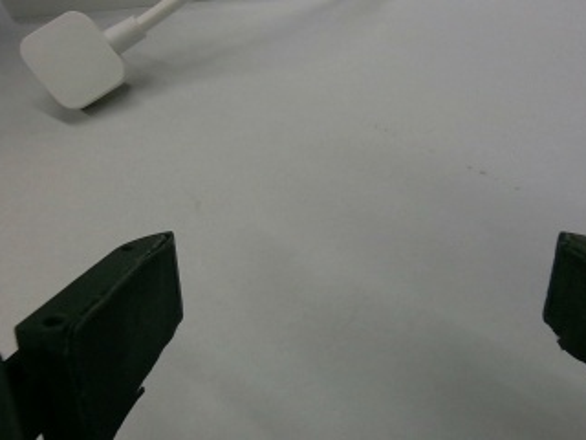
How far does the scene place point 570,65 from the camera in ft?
0.623

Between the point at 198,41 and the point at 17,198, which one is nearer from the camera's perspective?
the point at 17,198

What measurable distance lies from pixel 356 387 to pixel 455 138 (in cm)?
11.3

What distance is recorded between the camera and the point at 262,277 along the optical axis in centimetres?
14.0

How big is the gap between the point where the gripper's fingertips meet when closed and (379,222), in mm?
40

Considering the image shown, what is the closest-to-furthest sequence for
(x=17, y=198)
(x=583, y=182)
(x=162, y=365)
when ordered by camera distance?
1. (x=162, y=365)
2. (x=583, y=182)
3. (x=17, y=198)

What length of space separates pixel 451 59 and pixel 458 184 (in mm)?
87

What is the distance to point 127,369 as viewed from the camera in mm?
73

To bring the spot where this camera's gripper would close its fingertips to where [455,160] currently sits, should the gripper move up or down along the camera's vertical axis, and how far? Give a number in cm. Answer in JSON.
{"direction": "up", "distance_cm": 3.1}

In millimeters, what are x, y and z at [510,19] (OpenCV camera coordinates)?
(126, -116, 219)

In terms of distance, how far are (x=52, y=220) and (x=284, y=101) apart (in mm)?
113

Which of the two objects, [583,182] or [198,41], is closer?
[583,182]

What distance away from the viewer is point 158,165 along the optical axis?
0.179 metres

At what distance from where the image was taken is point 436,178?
15.7cm

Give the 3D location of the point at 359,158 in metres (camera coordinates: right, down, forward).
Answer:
(0.029, -0.026, 0.168)

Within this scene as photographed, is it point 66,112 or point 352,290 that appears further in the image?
point 66,112

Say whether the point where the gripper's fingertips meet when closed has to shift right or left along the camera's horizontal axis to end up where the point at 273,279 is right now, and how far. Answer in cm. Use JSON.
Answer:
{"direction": "left", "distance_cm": 2.4}

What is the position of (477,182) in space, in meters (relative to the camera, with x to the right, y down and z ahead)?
(0.074, -0.015, 0.153)

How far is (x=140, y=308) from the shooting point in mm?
77

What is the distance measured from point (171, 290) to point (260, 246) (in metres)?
0.061

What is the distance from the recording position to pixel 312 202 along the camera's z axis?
0.157 metres

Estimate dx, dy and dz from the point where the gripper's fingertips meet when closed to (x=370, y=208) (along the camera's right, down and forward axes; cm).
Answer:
(1.2, -1.1, 4.1)

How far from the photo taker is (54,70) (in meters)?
0.193

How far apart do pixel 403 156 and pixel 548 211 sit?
59mm

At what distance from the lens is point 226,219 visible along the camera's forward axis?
15.7 centimetres

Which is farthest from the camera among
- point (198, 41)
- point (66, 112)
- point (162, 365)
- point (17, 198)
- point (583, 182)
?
point (198, 41)

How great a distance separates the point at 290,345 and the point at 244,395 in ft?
0.063
